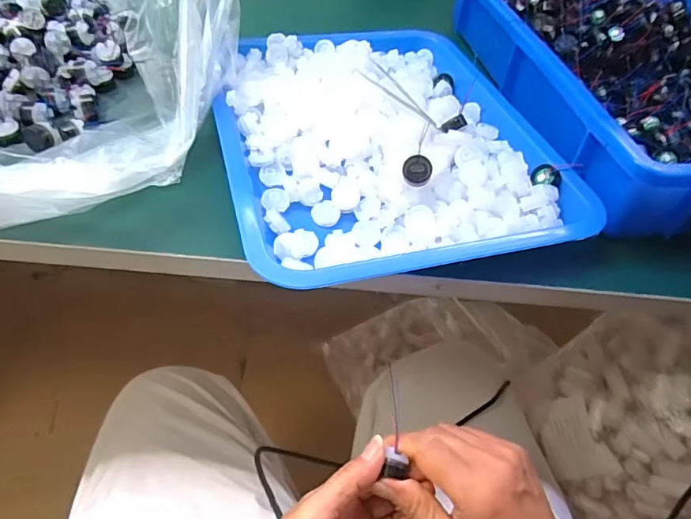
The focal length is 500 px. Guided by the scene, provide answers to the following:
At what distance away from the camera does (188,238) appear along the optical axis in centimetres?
42.8

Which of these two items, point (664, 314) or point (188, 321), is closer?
point (664, 314)

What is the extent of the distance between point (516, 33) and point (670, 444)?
0.465 meters

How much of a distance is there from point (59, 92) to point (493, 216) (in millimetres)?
384

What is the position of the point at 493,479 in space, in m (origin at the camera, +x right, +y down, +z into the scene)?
(0.085, 0.127, 0.286)

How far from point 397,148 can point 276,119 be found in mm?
108

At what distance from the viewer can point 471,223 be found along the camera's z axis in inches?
14.06

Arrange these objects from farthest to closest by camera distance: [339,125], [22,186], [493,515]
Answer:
[339,125]
[22,186]
[493,515]

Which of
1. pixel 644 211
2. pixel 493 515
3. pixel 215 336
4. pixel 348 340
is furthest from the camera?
pixel 215 336

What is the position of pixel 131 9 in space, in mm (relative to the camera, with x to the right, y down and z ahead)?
(-212, -248, 496)

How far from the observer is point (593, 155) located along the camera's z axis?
0.375 meters

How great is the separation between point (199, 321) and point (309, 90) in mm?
875

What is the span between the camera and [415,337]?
95.9 centimetres

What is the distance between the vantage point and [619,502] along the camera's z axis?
600 millimetres

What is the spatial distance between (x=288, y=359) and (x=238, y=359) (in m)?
0.118

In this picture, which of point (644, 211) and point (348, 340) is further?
point (348, 340)

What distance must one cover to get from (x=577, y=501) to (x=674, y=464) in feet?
0.487

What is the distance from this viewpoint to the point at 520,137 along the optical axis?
0.427 metres

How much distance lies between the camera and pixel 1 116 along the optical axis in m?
0.407

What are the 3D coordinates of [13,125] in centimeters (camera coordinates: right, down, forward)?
(-27.3, -11.0, 41.1)

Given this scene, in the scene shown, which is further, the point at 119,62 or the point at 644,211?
the point at 119,62

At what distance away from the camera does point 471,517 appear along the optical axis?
0.282 m

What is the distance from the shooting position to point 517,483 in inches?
11.51
